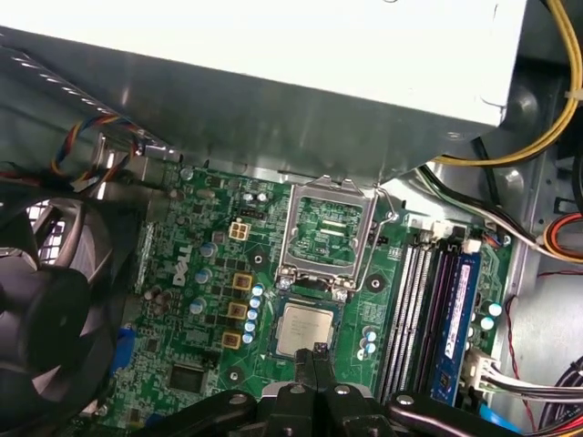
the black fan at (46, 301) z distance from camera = 122 mm
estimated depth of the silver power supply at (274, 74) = 87 mm
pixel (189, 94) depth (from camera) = 113 mm
